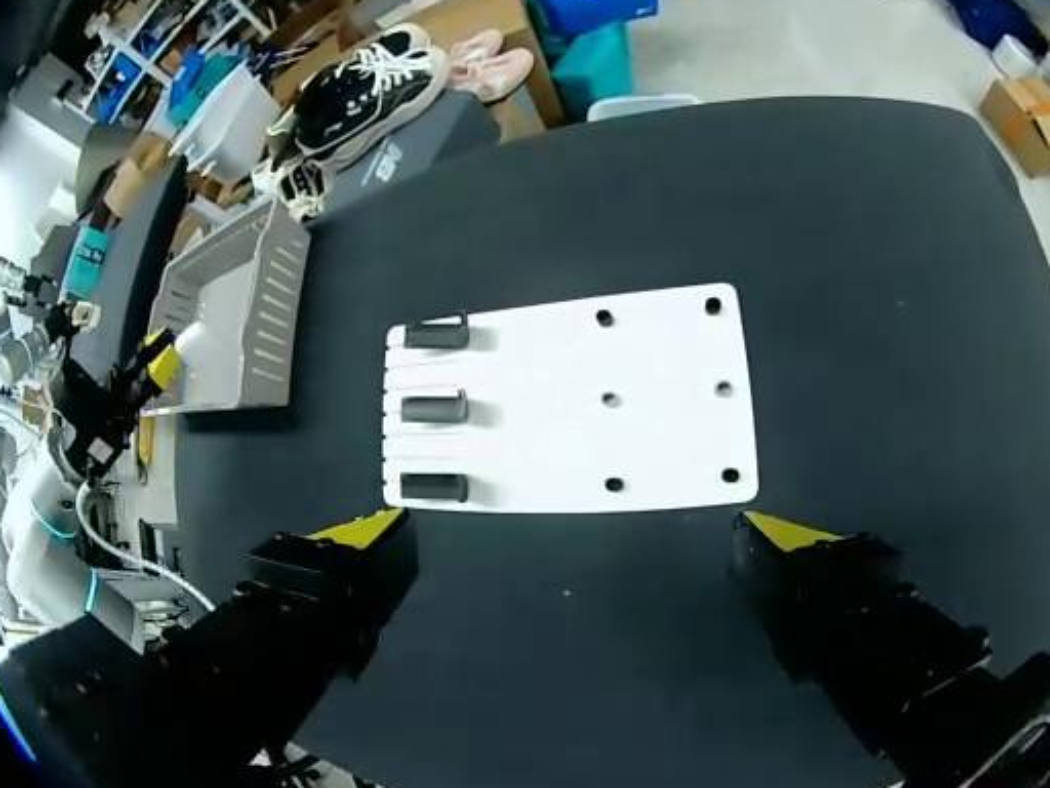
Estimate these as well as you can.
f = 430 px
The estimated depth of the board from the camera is 31.8cm.
